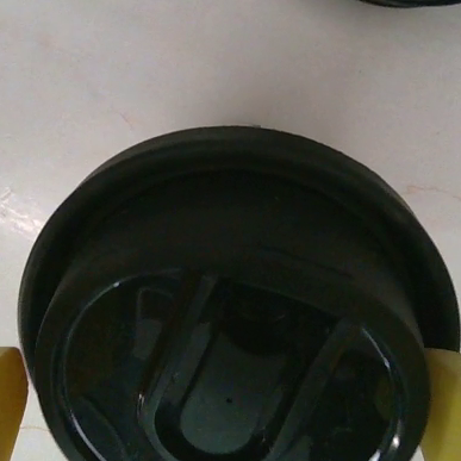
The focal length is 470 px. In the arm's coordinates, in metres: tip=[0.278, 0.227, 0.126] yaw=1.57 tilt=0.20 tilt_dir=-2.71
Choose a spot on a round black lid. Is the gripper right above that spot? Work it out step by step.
Round black lid: pixel (232, 324)
Spot straight below the gripper: (218, 372)
Gap right in the picture ≈ 0.003 m
Gap up in the picture ≈ 0.018 m
Picture right, in the arm's axes = (cos(yaw), sin(yaw)) = (cos(1.57), sin(1.57)) = (0.001, 1.000)
Picture up, in the arm's axes = (-sin(yaw), cos(yaw)) = (-1.000, 0.001)
Move = gap right * picture right + gap up * picture up = 0.003 * (0.001, 1.000) + 0.018 * (-1.000, 0.001) = (-0.018, 0.003) m
Goal = tip + move = (0.278, 0.227) + (-0.018, 0.003) = (0.260, 0.230) m
Length of the move = sqrt((-0.018)^2 + 0.003^2) = 0.018 m
Lined up (within 0.02 m)? 0.018 < 0.02, so yes
